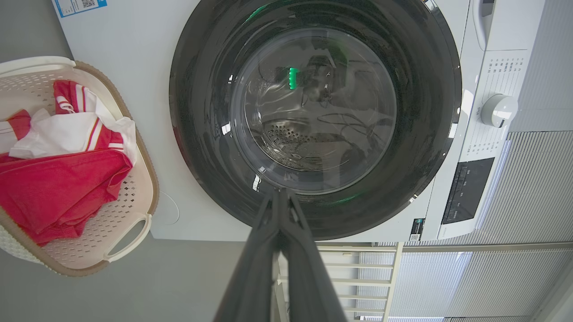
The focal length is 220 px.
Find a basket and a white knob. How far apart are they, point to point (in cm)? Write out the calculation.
Basket: pixel (76, 256), depth ≈ 31.4 cm
White knob: pixel (500, 106), depth ≈ 30.9 cm
Gap in the image plane ≈ 67.7 cm
Depth gap = 31.4 − 30.9 = 0.5 cm
Distance = √(gap in the image plane² + depth gap²) = √(67.7² + 0.5²) = 67.7 cm
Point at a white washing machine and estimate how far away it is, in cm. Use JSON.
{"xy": [317, 97], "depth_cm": 37.8}
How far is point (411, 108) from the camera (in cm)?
32.8
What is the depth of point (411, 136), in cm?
33.9
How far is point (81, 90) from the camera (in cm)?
33.0
